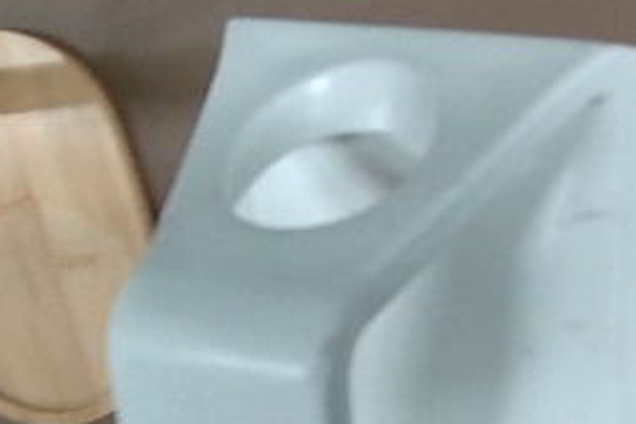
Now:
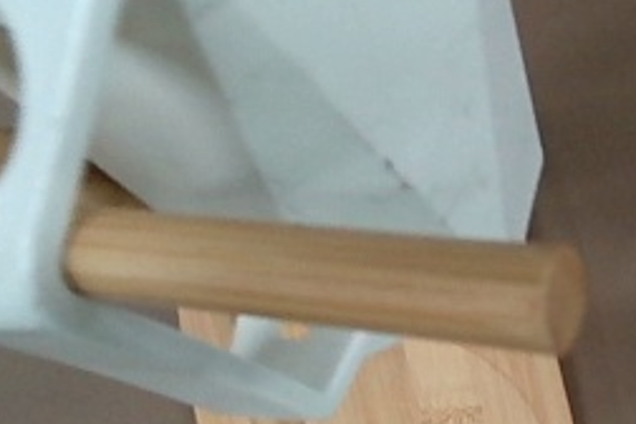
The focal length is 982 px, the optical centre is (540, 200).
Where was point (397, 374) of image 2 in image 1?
[38, 231]
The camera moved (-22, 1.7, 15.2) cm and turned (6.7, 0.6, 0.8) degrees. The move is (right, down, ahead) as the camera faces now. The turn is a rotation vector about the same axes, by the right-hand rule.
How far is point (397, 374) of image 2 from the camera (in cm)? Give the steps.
Match in image 1: (38, 231)
Lens distortion: small
With the camera's turn undone = (38, 231) rotated by (-6.7, -0.6, -0.8) degrees = (21, 355)
Shift in x = 21 − 397 = -376 px
Pixels from centre = 21 − 540 = -519 px
Depth = (focal length × move right − pixels from centre × move ahead) ÷ shift = (982 × (-22) − (-519) × 15.2) ÷ (-376) = (-21604 − (-7888.8)) ÷ (-376) = -13715.2 ÷ (-376) = 36.5 cm
